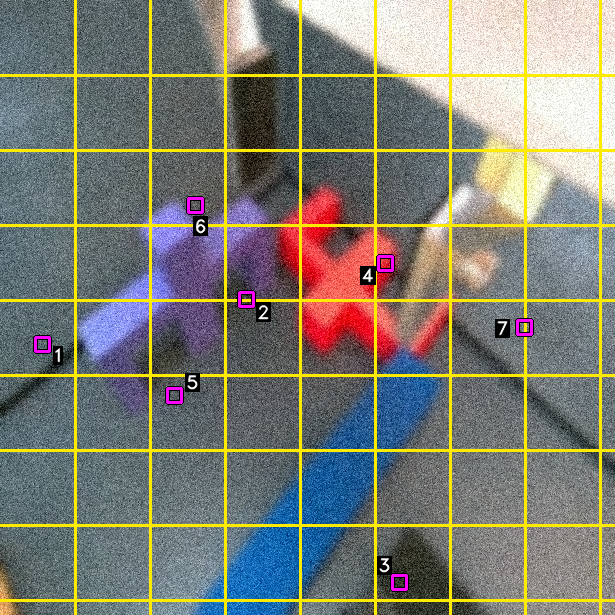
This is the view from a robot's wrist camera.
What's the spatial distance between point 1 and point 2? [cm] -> approximately 18.3 cm
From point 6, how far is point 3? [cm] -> approximately 32.4 cm
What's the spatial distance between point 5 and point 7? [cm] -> approximately 30.0 cm
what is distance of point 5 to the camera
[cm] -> approximately 31.9 cm
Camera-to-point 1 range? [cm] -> approximately 33.0 cm
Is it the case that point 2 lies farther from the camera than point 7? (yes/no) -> yes
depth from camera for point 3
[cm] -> approximately 24.0 cm
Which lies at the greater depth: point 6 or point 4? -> point 6
